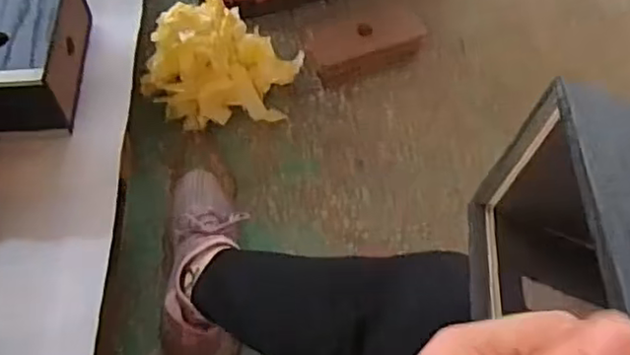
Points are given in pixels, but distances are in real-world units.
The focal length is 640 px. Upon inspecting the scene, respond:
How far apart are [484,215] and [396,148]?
58.4 centimetres

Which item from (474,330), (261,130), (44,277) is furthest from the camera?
(261,130)

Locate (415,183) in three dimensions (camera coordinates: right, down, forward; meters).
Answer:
(0.147, 0.008, 0.973)

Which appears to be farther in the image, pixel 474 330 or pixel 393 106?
pixel 393 106

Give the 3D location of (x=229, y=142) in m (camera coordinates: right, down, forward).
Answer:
(-0.133, -0.055, 0.982)

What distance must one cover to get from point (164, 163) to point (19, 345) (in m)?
0.349

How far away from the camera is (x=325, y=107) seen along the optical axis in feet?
3.362

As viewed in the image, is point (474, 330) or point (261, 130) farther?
point (261, 130)

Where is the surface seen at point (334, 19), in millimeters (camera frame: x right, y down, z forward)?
(33, -276, 1110)

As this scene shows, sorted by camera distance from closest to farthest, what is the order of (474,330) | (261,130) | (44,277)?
(474,330) < (44,277) < (261,130)

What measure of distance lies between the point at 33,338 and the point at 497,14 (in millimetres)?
927

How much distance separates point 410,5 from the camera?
45.28 inches

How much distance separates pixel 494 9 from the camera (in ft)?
3.882

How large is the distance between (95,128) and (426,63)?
560 mm

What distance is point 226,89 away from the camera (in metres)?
0.935

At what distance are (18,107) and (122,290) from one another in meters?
0.271

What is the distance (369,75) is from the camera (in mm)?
1065

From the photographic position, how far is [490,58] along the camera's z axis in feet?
3.630

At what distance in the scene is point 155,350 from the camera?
2.700 feet

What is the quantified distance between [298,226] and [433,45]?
1.366ft

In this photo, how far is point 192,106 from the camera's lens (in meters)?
0.974

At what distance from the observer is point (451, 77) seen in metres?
1.074

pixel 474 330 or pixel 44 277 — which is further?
pixel 44 277
